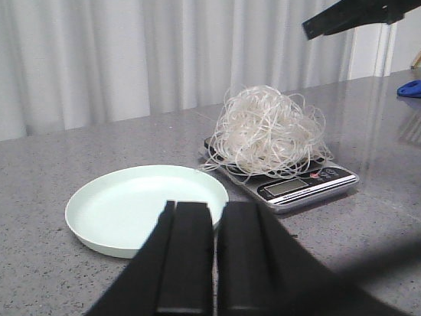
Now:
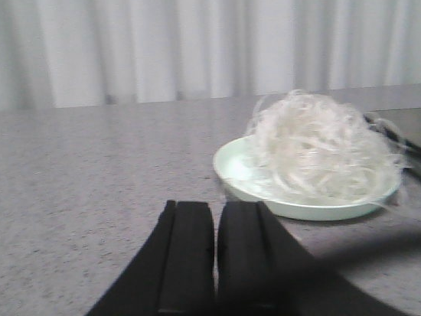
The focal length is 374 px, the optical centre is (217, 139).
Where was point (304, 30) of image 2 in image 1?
[150, 56]
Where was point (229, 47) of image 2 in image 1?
[76, 78]
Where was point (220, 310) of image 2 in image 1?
on the gripper
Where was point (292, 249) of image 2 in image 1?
on the gripper
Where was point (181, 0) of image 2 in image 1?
[17, 33]
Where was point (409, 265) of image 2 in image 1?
hidden
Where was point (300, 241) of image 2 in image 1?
hidden
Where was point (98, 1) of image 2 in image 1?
out of view
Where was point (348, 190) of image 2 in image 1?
hidden
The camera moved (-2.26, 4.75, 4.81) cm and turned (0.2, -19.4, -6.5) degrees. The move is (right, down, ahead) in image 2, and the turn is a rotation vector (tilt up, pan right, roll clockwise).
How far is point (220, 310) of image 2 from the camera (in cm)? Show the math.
Same point in image 1: it moves with the camera, so can't triangulate
Depth by eye ≈ 7.3 cm
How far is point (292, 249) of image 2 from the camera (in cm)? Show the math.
Same point in image 1: it moves with the camera, so can't triangulate
Depth by eye ≈ 8.5 cm
